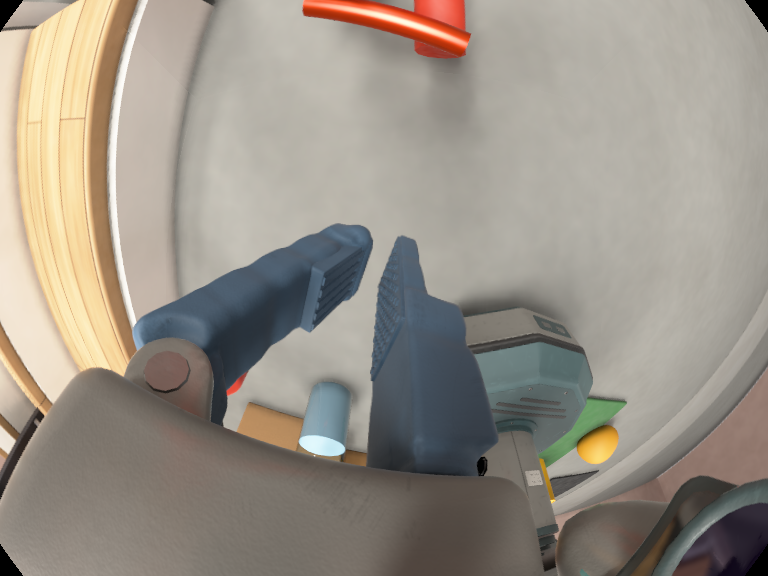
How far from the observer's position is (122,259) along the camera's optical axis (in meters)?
0.34

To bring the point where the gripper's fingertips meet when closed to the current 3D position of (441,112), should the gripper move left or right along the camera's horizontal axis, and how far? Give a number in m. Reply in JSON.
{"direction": "right", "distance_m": 0.092}

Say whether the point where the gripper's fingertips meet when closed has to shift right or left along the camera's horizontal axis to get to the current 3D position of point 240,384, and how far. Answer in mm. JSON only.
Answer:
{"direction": "left", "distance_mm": 275}

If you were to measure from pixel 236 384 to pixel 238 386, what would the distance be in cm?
1.0

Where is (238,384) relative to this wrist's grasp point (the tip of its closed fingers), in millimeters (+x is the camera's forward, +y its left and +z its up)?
(309, 275, -196)

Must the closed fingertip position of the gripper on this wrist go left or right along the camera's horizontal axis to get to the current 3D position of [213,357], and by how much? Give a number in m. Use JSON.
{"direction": "left", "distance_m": 0.040}

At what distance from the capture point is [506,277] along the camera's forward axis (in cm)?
53.6

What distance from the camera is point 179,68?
11.14 inches

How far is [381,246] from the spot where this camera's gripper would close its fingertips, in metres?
0.37

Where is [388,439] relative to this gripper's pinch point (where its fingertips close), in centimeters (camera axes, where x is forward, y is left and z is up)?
(-8.5, 0.0, -5.0)

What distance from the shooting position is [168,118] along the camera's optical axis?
330 millimetres

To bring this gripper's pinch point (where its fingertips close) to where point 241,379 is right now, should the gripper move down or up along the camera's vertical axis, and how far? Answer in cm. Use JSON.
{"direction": "down", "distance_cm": 18.8}

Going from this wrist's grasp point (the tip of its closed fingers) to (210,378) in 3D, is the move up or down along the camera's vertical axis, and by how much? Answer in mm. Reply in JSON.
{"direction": "down", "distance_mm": 32}

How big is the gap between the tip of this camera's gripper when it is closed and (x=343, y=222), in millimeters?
367

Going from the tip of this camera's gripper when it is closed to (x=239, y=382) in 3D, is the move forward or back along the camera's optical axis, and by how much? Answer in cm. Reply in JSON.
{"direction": "forward", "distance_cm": 31.0}

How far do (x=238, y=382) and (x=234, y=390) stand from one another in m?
0.02

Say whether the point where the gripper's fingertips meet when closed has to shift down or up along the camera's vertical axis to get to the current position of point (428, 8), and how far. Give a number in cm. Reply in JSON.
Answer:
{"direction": "up", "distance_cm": 33.3}

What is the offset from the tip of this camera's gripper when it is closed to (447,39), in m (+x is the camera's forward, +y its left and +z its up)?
(0.066, -0.067, 0.254)

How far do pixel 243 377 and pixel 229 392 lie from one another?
0.04m

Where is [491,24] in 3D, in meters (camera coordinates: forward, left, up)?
(0.286, -0.177, 0.434)
